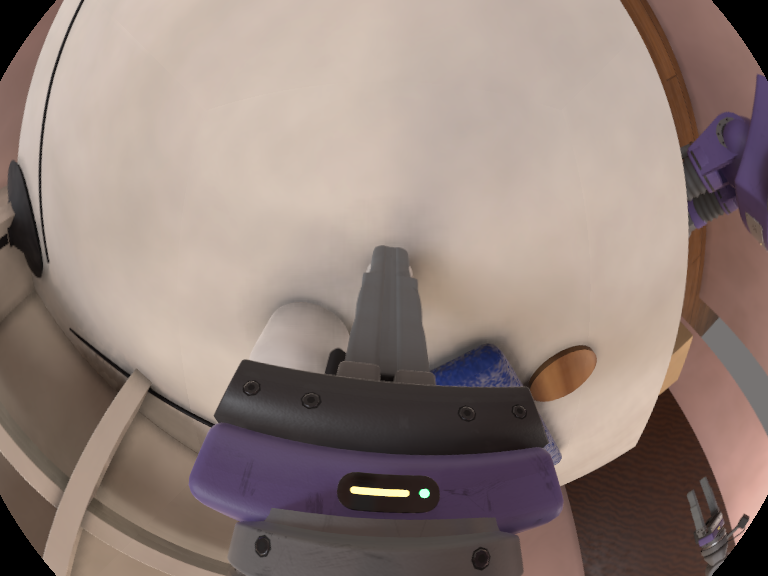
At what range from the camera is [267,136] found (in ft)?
0.49

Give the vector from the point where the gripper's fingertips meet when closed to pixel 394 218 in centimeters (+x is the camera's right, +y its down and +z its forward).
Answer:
(0.4, -3.0, 1.3)

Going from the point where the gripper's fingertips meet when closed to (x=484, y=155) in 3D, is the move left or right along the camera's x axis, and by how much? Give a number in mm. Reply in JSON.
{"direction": "right", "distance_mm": 64}

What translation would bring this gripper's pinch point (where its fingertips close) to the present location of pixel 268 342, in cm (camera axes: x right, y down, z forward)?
(-8.8, 5.8, 0.8)

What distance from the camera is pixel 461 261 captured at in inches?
7.72

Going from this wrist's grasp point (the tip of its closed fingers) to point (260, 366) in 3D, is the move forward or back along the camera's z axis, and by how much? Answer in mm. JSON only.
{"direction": "back", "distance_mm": 107}

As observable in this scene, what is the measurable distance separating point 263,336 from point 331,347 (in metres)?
0.05

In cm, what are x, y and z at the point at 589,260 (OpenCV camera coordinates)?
(18.7, -2.5, 18.8)

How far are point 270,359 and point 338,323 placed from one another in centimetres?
6.9

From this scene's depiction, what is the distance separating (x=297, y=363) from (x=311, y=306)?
5.9cm

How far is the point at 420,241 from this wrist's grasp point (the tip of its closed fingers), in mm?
35

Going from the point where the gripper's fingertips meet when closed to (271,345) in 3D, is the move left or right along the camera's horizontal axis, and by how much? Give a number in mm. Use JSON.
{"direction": "left", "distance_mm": 84}

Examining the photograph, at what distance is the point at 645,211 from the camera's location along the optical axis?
155 mm

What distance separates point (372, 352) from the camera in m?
0.08

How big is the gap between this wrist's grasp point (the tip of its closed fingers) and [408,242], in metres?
0.03

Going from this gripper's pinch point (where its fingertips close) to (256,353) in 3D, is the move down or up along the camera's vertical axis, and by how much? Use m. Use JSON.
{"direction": "down", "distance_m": 0.067}

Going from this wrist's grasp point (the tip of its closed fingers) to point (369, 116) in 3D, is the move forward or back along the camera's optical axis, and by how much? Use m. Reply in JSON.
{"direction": "back", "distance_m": 0.024}

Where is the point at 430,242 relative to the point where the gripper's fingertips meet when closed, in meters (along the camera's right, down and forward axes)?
(0.030, -0.015, 0.022)

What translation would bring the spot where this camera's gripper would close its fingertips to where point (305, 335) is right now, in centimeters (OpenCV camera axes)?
(-6.1, 5.4, 1.8)

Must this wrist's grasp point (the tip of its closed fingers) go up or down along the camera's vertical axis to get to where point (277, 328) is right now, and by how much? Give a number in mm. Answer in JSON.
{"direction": "down", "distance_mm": 50}
